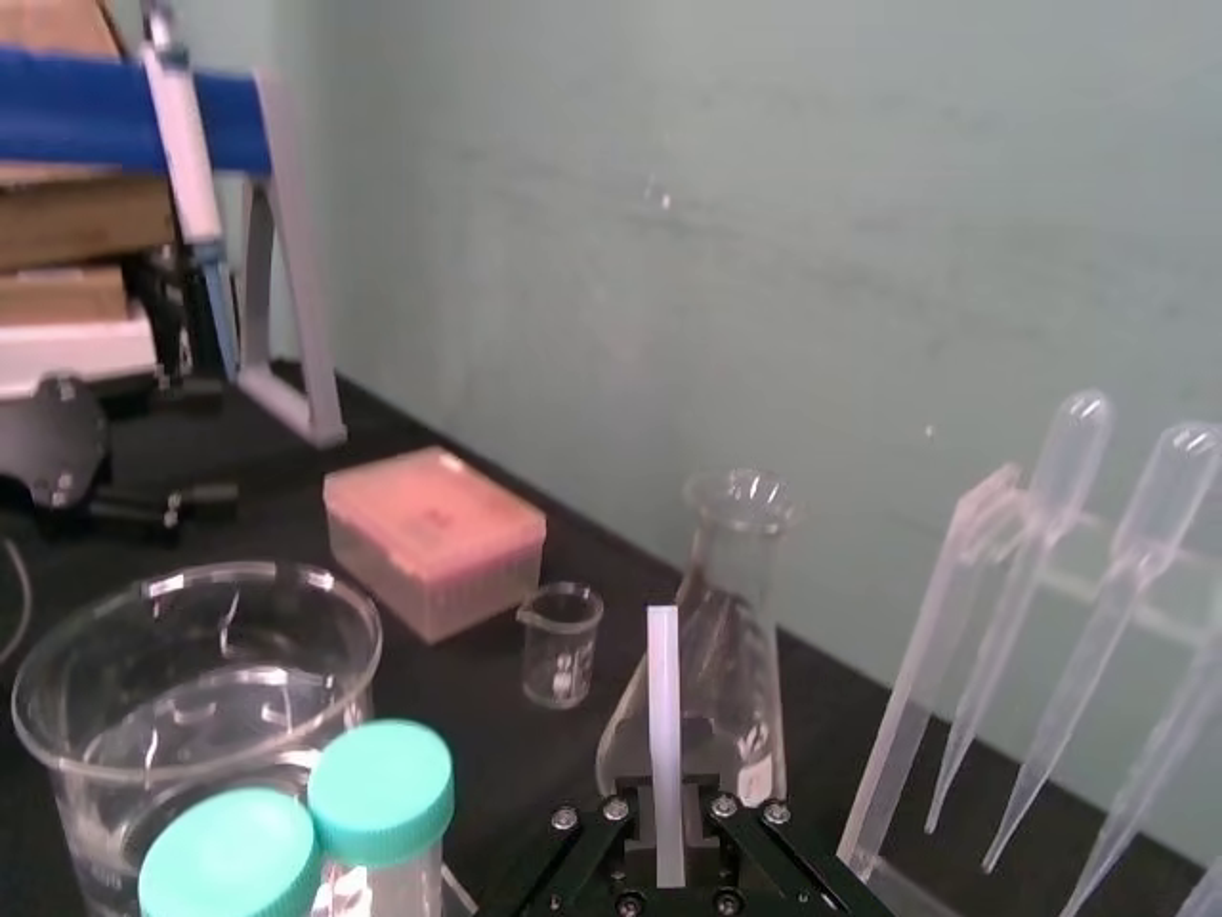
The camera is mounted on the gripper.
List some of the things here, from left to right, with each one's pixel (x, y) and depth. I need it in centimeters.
1. cardboard box: [50, 214], 145.7 cm
2. cardboard box: [90, 295], 148.4 cm
3. small glass beaker: [153, 700], 25.2 cm
4. white micropipette: [165, 60], 47.6 cm
5. pink plastic box: [445, 549], 40.5 cm
6. small glass beaker: [560, 621], 39.2 cm
7. glass Erlenmeyer flask: [732, 730], 29.4 cm
8. clear plastic pipette: [1068, 463], 19.6 cm
9. clear plastic pipette: [1108, 858], 21.6 cm
10. clear plastic pipette: [1175, 480], 18.0 cm
11. clear acrylic rack: [1177, 602], 18.6 cm

